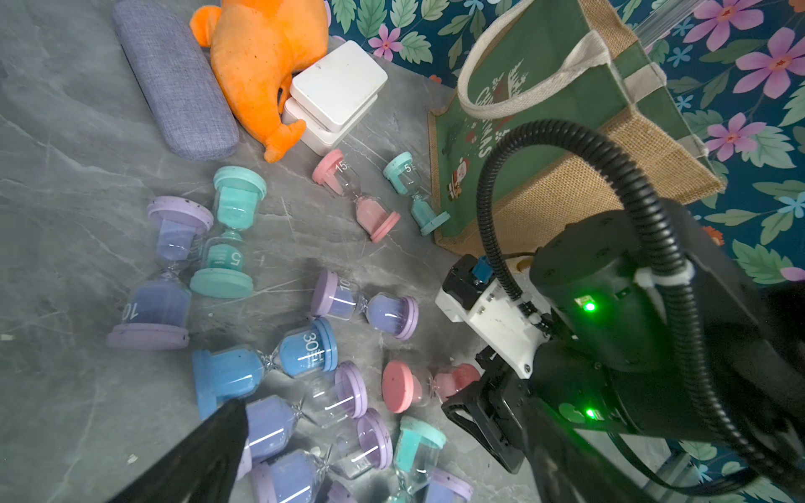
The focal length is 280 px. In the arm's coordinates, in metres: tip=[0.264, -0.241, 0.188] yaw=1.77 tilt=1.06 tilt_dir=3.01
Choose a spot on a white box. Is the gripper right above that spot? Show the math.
White box: pixel (333, 88)
Spot straight below the gripper: (287, 415)
Offset right in the image ≈ -0.010 m (measured in the arm's xy plane; from this camera angle, the point appears right of the landing spot)
Offset up in the image ≈ 0.307 m
Image right, in the arm's axes = (cos(yaw), sin(yaw)) = (cos(1.77), sin(1.77)) = (-0.198, 0.980)
Image up, in the arm's axes = (-sin(yaw), cos(yaw)) = (-0.980, -0.198)
Move = offset right × image right + offset up × image up = -0.010 × (-0.198, 0.980) + 0.307 × (-0.980, -0.198) = (-0.299, -0.071) m
Goal = tip + move = (0.264, -0.241) + (-0.299, -0.071) = (-0.035, -0.312) m
Length of the move = √((-0.299)² + (-0.071)²) = 0.307 m
Lined up (within 0.02 m)? 0.307 ≥ 0.02, so no
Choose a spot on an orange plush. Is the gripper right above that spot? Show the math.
Orange plush: pixel (264, 39)
Spot straight below the gripper: (287, 415)
Offset right in the image ≈ -0.087 m
Offset up in the image ≈ 0.307 m
Image right, in the arm's axes = (cos(yaw), sin(yaw)) = (cos(1.77), sin(1.77)) = (-0.198, 0.980)
Image up, in the arm's axes = (-sin(yaw), cos(yaw)) = (-0.980, -0.198)
Move = offset right × image right + offset up × image up = -0.087 × (-0.198, 0.980) + 0.307 × (-0.980, -0.198) = (-0.284, -0.146) m
Goal = tip + move = (0.264, -0.241) + (-0.284, -0.146) = (-0.020, -0.387) m
Length of the move = √((-0.284)² + (-0.146)²) = 0.319 m
Lined up (within 0.02 m)? 0.319 ≥ 0.02, so no
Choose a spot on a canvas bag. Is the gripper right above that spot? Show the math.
Canvas bag: pixel (563, 63)
Spot straight below the gripper: (287, 415)
Offset right in the image ≈ 0.154 m
Offset up in the image ≈ 0.260 m
Image right, in the arm's axes = (cos(yaw), sin(yaw)) = (cos(1.77), sin(1.77)) = (-0.198, 0.980)
Image up, in the arm's axes = (-sin(yaw), cos(yaw)) = (-0.980, -0.198)
Move = offset right × image right + offset up × image up = 0.154 × (-0.198, 0.980) + 0.260 × (-0.980, -0.198) = (-0.285, 0.099) m
Goal = tip + move = (0.264, -0.241) + (-0.285, 0.099) = (-0.021, -0.142) m
Length of the move = √((-0.285)² + 0.099²) = 0.302 m
Lined up (within 0.02 m)? 0.302 ≥ 0.02, so no
